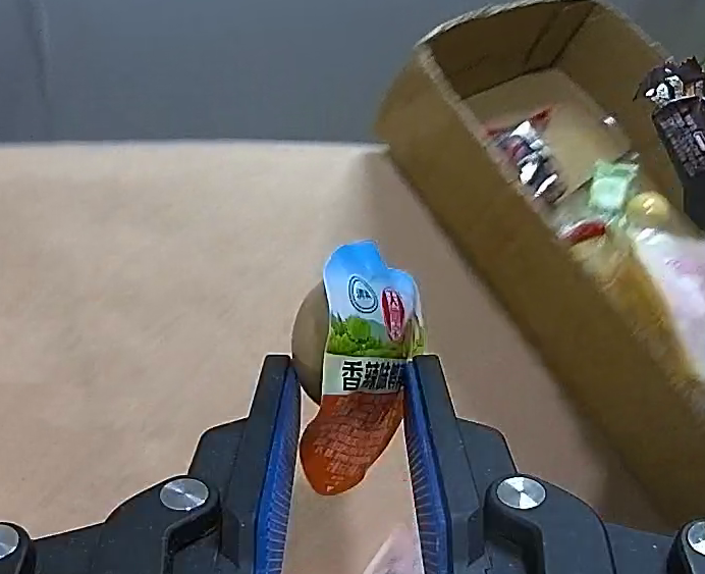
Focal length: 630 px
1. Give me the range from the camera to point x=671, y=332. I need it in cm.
Depth: 23.9 centimeters.
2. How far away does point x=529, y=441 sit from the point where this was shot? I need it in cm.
25.4 centimeters, roughly.
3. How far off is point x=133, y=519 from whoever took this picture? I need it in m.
0.075 meters from the camera.
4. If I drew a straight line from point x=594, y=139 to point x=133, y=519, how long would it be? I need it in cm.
Around 34.2 centimeters, point to point.
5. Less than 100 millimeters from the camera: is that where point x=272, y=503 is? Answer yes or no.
yes
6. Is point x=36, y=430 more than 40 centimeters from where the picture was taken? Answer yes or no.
no
